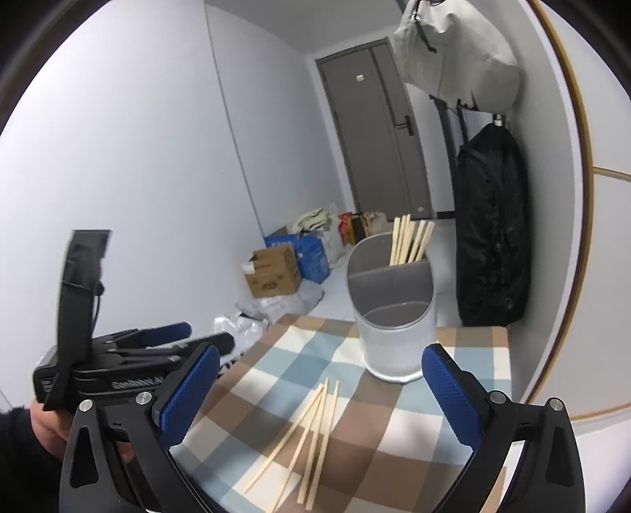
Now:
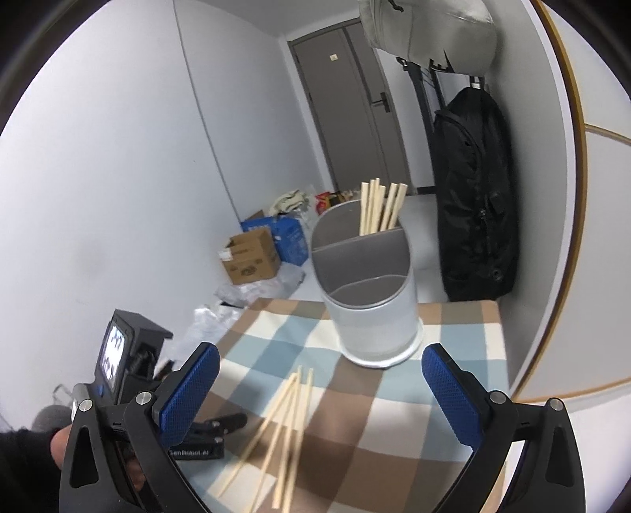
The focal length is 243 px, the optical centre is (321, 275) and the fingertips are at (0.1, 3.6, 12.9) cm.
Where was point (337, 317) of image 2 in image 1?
[366, 336]
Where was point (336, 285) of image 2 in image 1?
[368, 309]
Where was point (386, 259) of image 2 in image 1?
[412, 287]
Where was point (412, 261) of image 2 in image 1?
[434, 291]
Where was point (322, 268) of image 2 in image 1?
[356, 292]
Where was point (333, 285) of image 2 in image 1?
[365, 308]
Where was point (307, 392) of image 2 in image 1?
[333, 401]
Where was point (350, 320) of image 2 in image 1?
[377, 339]
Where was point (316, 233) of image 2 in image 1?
[352, 261]
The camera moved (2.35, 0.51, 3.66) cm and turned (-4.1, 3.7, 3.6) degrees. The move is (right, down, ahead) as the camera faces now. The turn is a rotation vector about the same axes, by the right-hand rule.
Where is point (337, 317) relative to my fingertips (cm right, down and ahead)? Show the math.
In image 1: (366, 336)
Lens distortion: too large to triangulate
Estimated depth ≈ 25.0 cm
Right of the camera = (x - centre x) * depth / focal length = (337 - 321) * 25.0 / 243 = 1.6 cm
Down from the camera = (y - centre y) * depth / focal length = (317 - 275) * 25.0 / 243 = 4.3 cm
Offset = (right, down, depth) - fingertips = (1.6, 4.3, 25.0) - (0.1, 3.6, 12.9) = (1.5, 0.7, 12.1) cm
Between the fingers? no
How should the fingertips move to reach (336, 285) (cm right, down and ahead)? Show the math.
In image 1: (368, 309)
Lens distortion: small
Without the rotation = (368, 309) rotated by (4.1, -3.7, -3.6) degrees = (353, 289)
Disparity in x = 353 - 336 = 17 px
Pixels from centre = 353 - 321 = 32 px
Depth = (focal length * move right - pixels from centre * move ahead) / disparity = (243 * 2.35 - 32 * 3.66) / 17 = (571.05 - 117.12) / 17 = 453.93 / 17 = 26.7 cm
Right of the camera = (x - centre x) * depth / focal length = (336 - 321) * 26.7 / 243 = 1.6 cm
Down from the camera = (y - centre y) * depth / focal length = (285 - 275) * 26.7 / 243 = 1.1 cm
Offset = (right, down, depth) - fingertips = (1.6, 1.1, 26.7) - (0.1, 3.6, 12.9) = (1.5, -2.5, 13.8) cm
Between the fingers? no
